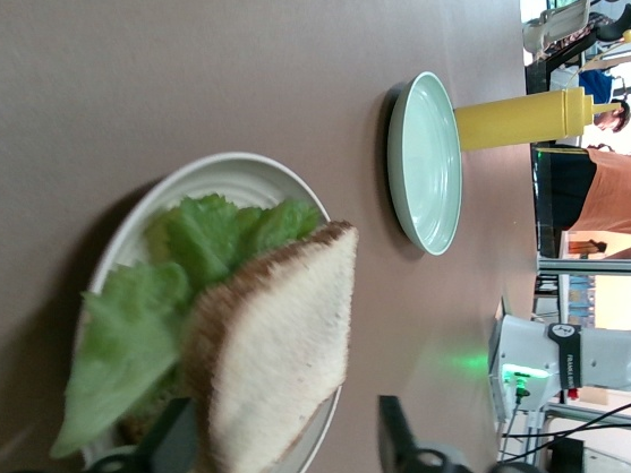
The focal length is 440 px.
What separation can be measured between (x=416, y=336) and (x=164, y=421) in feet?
1.349

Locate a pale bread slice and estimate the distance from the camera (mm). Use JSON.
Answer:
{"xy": [283, 347], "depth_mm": 202}

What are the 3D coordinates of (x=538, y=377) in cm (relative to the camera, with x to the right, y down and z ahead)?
(42.6, 26.9, 82.4)

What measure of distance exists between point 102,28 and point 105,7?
0.011 metres

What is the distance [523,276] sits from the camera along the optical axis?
1242mm

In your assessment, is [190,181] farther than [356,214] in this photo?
No

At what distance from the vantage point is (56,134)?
0.582 feet

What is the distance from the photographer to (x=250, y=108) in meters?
0.277

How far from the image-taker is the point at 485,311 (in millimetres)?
814

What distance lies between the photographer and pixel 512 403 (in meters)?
0.858

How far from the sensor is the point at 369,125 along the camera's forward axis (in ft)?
1.370

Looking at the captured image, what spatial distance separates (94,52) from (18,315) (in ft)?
0.377

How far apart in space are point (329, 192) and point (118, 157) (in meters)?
0.183

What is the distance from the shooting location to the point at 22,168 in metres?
0.166

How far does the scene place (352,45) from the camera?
391mm

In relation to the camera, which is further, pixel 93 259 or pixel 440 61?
pixel 440 61

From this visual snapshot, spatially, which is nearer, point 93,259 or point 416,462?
point 416,462

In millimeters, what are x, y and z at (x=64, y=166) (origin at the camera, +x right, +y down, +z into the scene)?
(-103, -29, 180)
